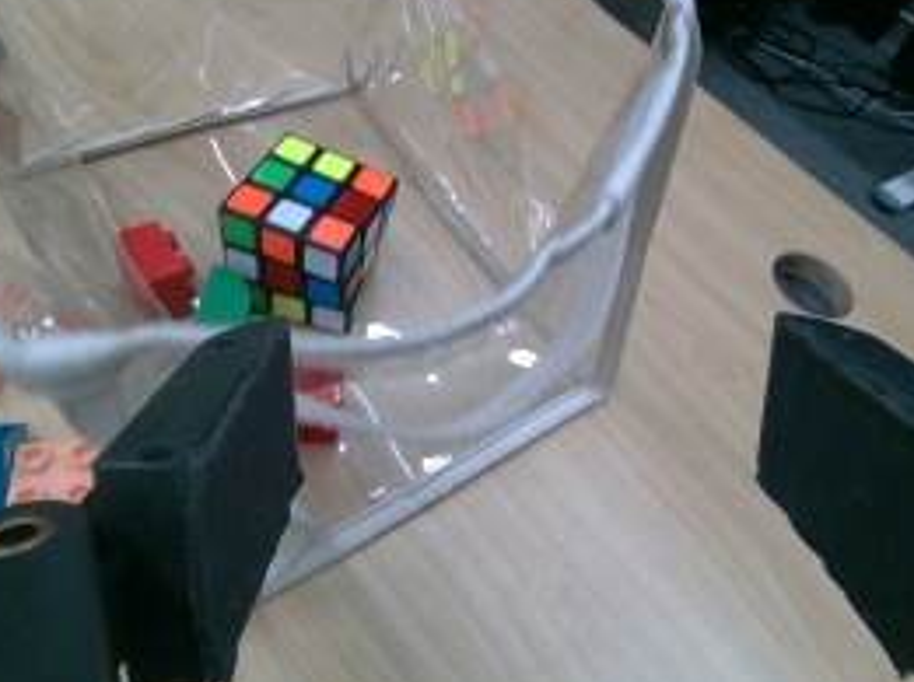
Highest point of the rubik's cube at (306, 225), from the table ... 5.9 centimetres
